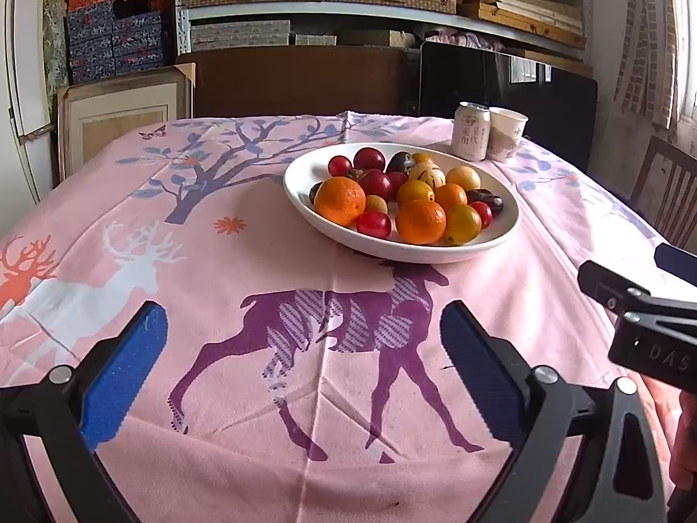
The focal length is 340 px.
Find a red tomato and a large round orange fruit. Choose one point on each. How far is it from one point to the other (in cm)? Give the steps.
Red tomato: at (375, 225), depth ≈ 27.6 cm
Large round orange fruit: at (339, 200), depth ≈ 28.1 cm
Gap in the image plane ≈ 3.7 cm
Depth gap = 28.1 - 27.6 = 0.5 cm
Total distance = √(gap in the image plane² + depth gap²) = √(3.7² + 0.5²) = 3.7 cm
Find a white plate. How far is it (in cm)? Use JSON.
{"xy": [306, 171], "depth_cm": 38.7}
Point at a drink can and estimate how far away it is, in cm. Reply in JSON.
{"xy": [469, 143], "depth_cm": 49.2}
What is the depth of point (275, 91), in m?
1.209
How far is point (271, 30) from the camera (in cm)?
116.5
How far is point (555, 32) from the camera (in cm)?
102.0
